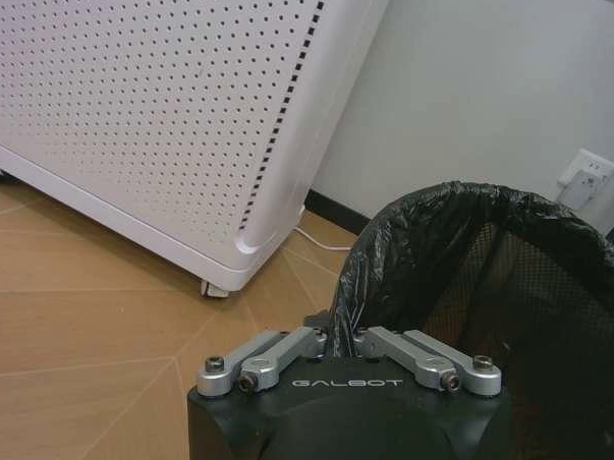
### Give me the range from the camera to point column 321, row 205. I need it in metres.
1.081 metres.

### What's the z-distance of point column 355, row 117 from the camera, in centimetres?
98.2 centimetres.

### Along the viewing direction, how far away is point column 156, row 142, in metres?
0.564 metres.

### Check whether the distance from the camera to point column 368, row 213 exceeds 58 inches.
No.

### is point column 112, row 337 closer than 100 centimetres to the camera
Yes.

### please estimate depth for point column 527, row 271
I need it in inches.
10.2 inches.

